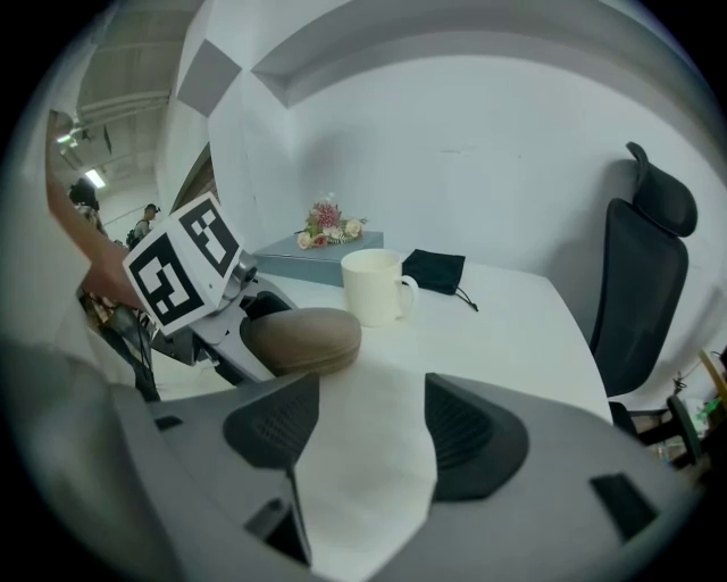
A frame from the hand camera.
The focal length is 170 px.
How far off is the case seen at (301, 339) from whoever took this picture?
roughly 15.5 centimetres
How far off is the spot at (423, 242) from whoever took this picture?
roughly 50.4 centimetres
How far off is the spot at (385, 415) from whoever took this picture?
roughly 14.5 centimetres
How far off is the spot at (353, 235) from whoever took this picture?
roughly 42.2 centimetres
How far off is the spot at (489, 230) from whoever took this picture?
roughly 40.6 centimetres
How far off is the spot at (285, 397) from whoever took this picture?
roughly 6.2 centimetres
